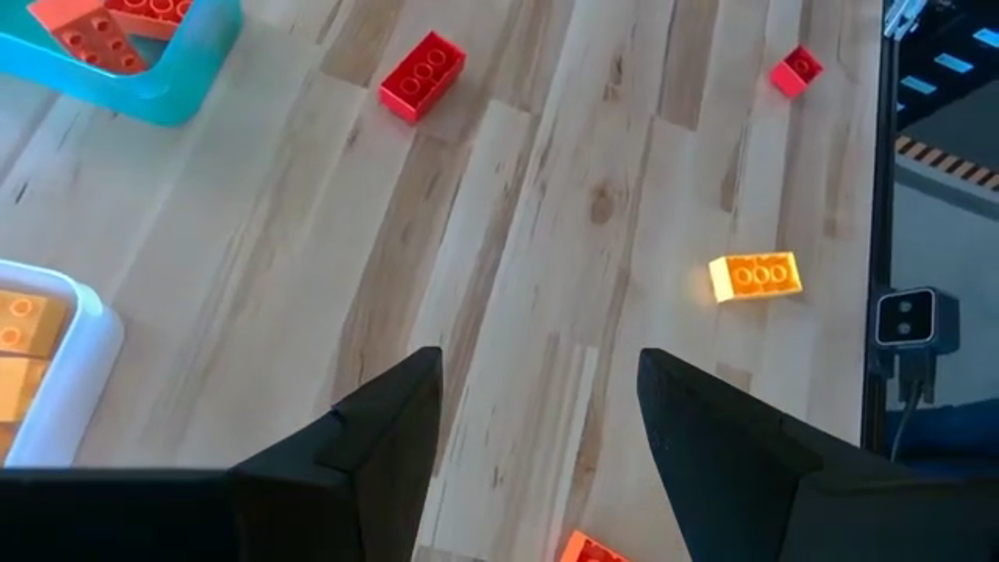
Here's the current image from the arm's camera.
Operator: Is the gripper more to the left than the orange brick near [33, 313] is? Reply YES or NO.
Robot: NO
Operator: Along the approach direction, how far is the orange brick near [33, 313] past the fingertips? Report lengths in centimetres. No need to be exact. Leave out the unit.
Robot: 16
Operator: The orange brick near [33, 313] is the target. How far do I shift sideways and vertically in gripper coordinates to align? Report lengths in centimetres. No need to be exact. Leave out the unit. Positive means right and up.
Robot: -27, -5
